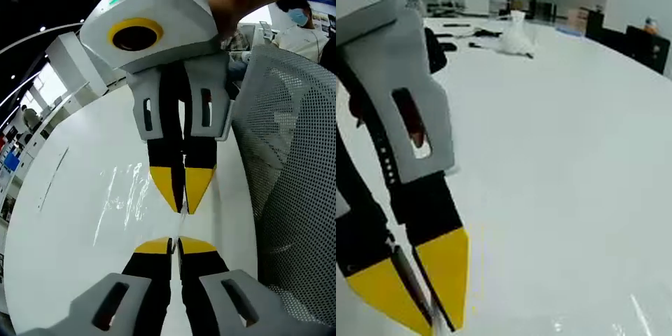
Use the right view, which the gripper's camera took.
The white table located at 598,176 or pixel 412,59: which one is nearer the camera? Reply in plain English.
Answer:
Closer: pixel 412,59
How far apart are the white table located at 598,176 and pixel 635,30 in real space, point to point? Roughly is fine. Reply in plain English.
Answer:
Somewhere around 242 cm.
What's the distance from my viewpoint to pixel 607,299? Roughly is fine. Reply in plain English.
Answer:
Roughly 23 cm.
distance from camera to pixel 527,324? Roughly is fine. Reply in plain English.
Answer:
Roughly 20 cm.
